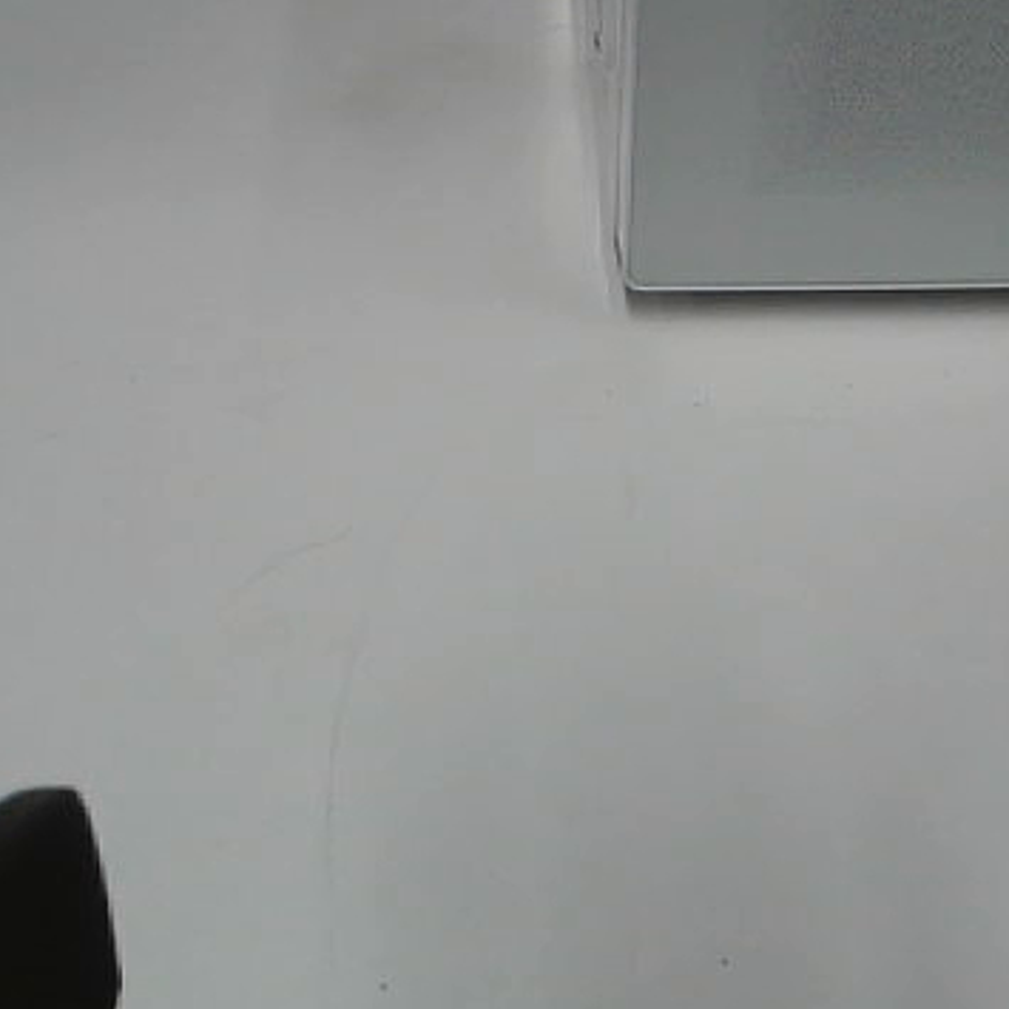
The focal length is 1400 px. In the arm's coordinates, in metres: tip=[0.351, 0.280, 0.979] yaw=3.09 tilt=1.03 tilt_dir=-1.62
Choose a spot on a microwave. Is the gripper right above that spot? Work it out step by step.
Microwave: pixel (845, 106)
Where the gripper would land: below the picture
Gap right in the picture ≈ 0.066 m
Gap up in the picture ≈ 0.361 m
Picture right, in the arm's axes = (cos(yaw), sin(yaw)) = (cos(3.09), sin(3.09)) = (-0.999, 0.052)
Picture up, in the arm's axes = (-sin(yaw), cos(yaw)) = (-0.052, -0.999)
Move = gap right × picture right + gap up × picture up = 0.066 × (-0.999, 0.052) + 0.361 × (-0.052, -0.999) = (-0.085, -0.357) m
Goal = tip + move = (0.351, 0.280) + (-0.085, -0.357) = (0.266, -0.077) m
Length of the move = √((-0.085)² + (-0.357)²) = 0.367 m
Lined up (within 0.02 m)? 0.367 ≥ 0.02, so no
